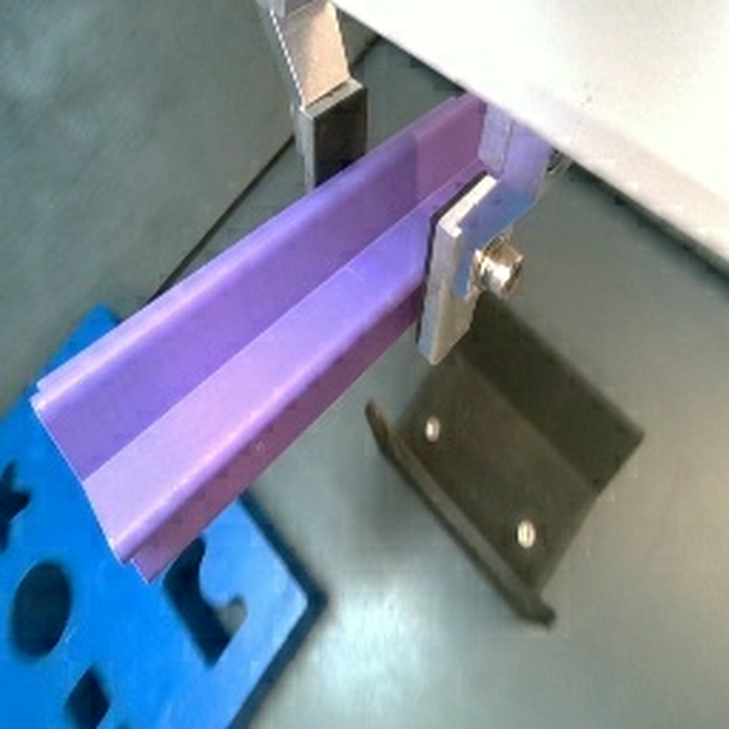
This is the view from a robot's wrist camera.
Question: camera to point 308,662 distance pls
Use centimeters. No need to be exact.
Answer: 28

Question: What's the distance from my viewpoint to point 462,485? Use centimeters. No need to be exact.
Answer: 29

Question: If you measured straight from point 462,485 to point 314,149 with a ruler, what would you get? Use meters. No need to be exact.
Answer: 0.20

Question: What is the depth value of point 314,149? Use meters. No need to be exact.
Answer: 0.14

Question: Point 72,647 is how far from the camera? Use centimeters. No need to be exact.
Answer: 26

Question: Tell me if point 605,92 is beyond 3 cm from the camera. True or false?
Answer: true

